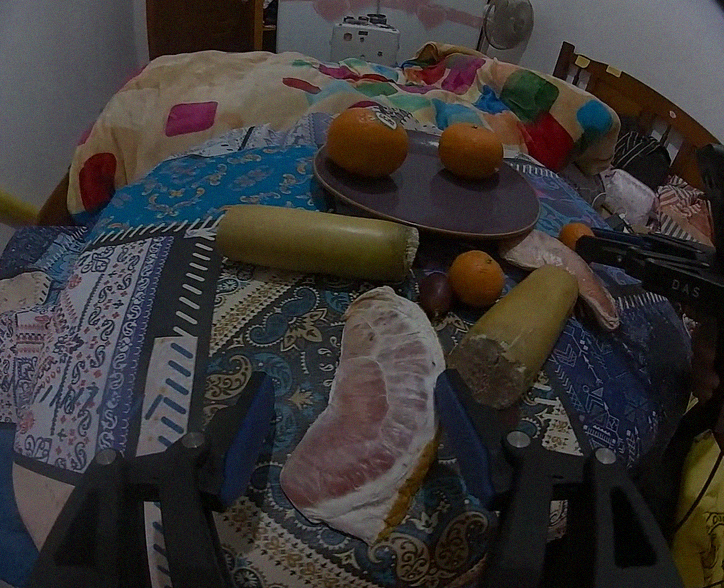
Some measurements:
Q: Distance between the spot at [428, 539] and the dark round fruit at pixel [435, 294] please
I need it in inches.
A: 4.8 in
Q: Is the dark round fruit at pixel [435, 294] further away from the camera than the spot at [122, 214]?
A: no
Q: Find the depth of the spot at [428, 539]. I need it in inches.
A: 3.7 in
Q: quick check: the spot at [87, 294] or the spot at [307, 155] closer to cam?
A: the spot at [87, 294]
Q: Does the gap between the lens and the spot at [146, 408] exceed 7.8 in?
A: no
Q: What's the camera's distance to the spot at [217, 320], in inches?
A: 6.2 in
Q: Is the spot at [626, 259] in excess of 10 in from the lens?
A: no
